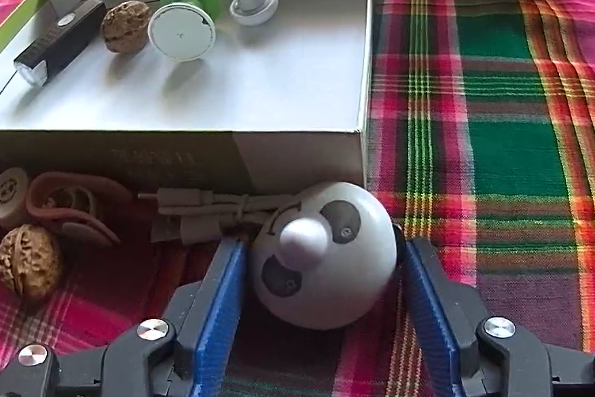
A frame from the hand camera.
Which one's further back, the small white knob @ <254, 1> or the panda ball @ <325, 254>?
It would be the small white knob.
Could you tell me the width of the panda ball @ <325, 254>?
Something like 43mm.
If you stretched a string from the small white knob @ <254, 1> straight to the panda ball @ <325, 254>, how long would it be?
~141mm
